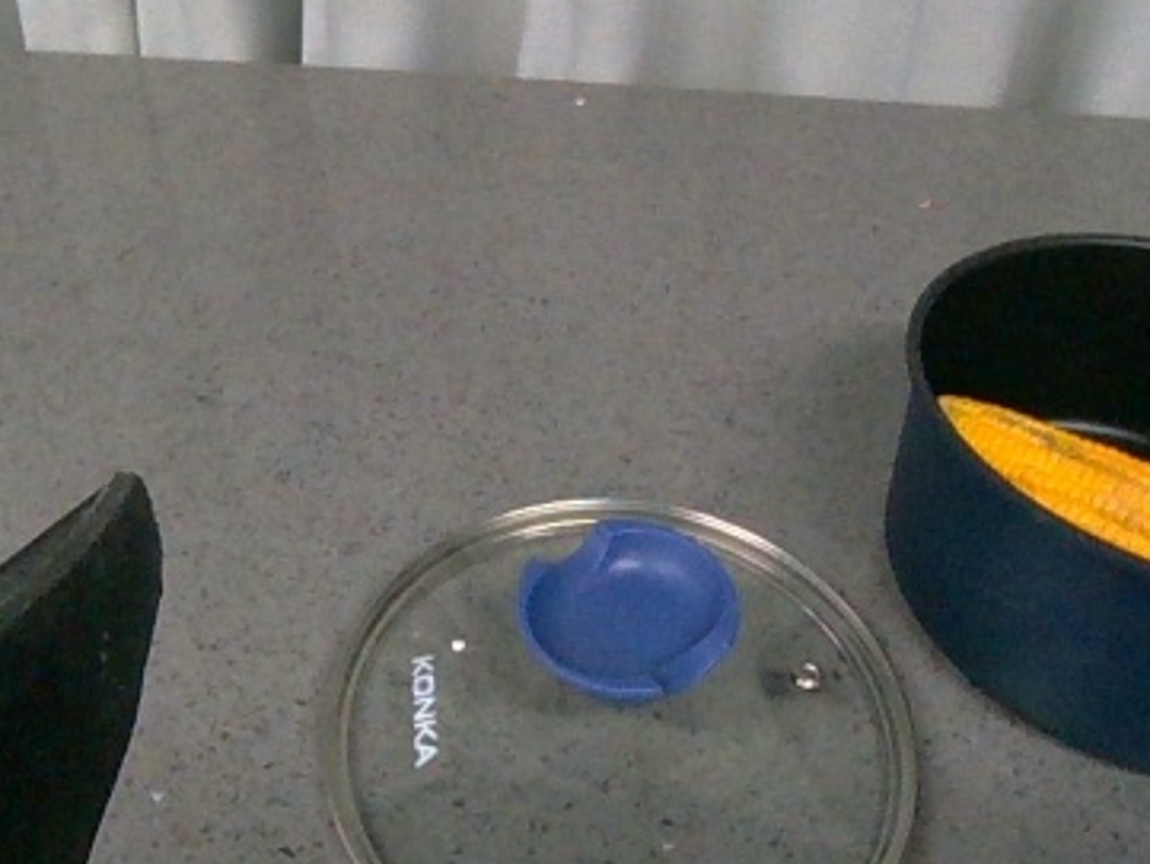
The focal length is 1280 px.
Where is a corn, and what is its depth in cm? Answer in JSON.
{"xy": [1091, 483], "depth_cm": 36.8}
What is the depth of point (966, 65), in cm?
71.2
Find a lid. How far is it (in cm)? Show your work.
Pixel: (622, 754)
Opposite edges: (326, 750), (912, 750)
Span in pixels = 912 - 326 = 586 px
Physical span ≈ 16.4 cm
Depth = focal length · physical span / span in pixels = 1280 · 16.4 / 586 = 35.8 cm
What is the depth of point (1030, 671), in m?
0.357
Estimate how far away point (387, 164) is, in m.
0.661
